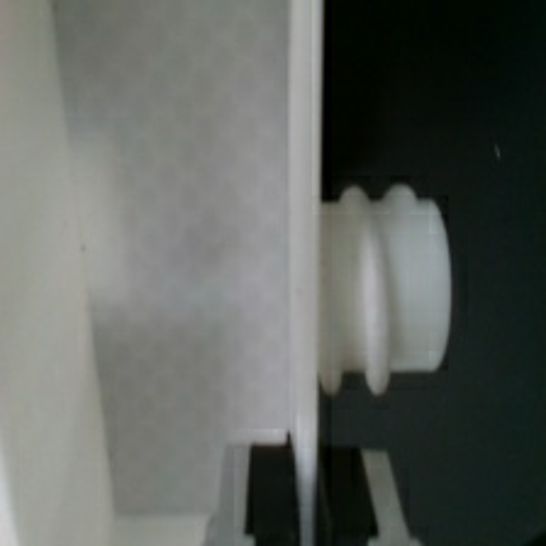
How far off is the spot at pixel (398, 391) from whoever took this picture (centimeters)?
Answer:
12.4
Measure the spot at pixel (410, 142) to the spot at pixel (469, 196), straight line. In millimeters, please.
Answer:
20
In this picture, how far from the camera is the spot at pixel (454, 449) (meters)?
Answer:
0.129
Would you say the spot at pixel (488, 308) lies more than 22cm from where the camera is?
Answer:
No.
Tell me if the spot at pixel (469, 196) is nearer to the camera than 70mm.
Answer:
No.
